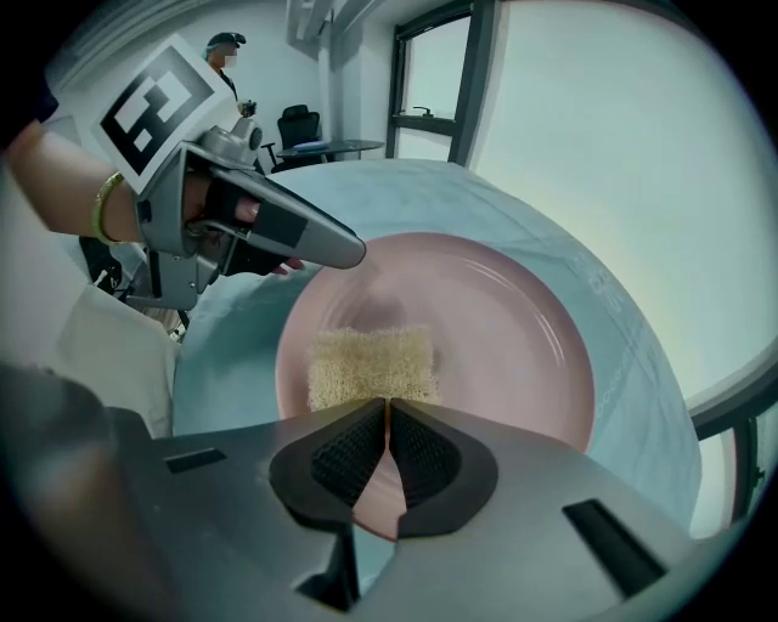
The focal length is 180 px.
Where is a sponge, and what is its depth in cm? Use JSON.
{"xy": [371, 363], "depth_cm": 12.6}
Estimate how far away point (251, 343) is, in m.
0.139
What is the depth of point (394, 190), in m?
0.350
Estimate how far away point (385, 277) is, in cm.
18.4
